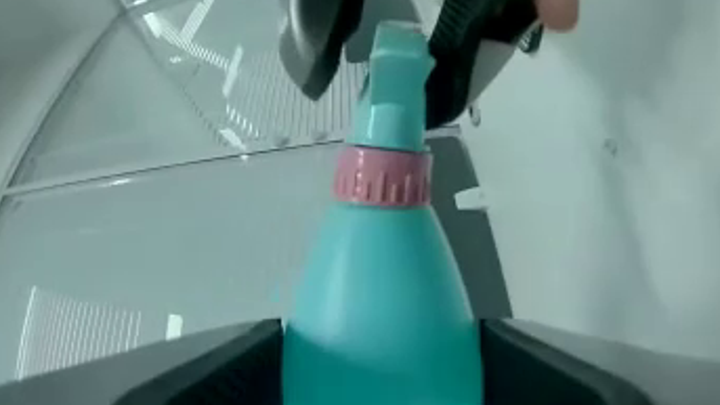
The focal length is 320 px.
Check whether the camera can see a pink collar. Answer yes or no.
Yes
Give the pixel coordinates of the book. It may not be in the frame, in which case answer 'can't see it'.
can't see it
